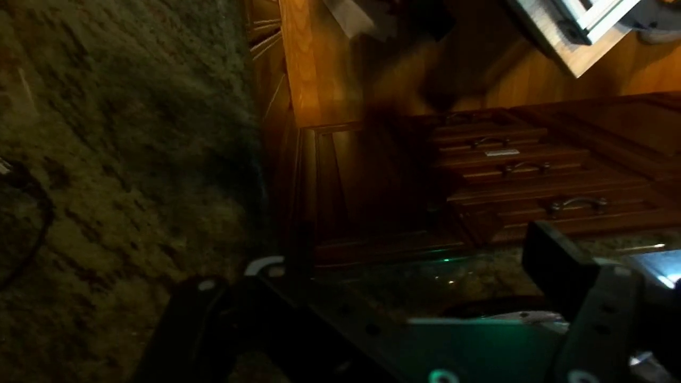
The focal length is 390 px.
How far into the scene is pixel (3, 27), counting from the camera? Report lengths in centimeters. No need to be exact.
34 cm.
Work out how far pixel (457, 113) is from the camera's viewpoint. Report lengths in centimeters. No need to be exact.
130 cm.
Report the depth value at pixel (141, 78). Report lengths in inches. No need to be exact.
15 in.
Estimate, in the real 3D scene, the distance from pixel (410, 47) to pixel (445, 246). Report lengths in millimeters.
904 mm.
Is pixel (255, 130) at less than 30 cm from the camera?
No.
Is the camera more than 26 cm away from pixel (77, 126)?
Yes.
